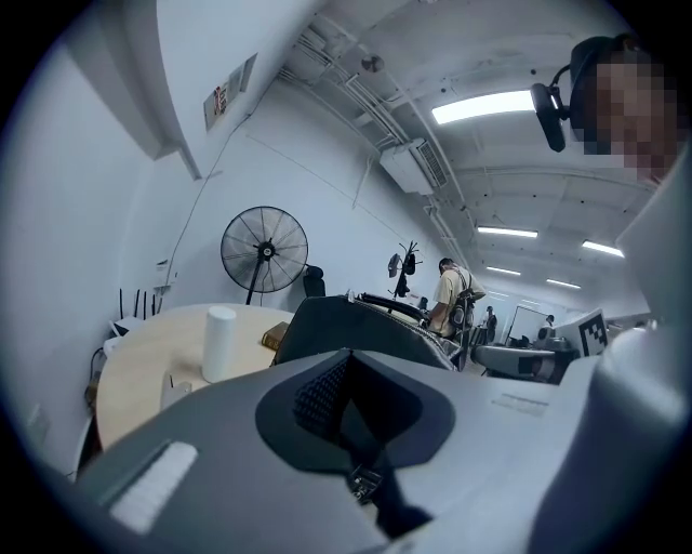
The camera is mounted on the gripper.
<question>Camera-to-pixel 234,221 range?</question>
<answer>About 115.7 centimetres</answer>
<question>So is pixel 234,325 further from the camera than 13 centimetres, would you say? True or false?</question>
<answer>True</answer>
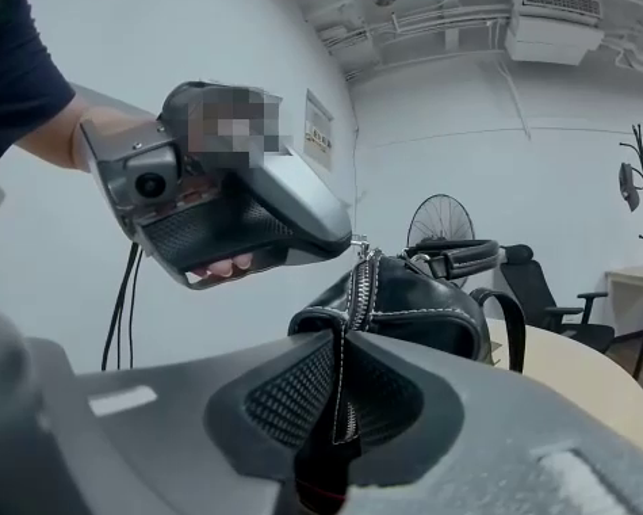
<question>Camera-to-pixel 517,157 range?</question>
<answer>About 121.2 centimetres</answer>
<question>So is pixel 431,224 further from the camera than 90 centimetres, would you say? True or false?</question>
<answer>True</answer>
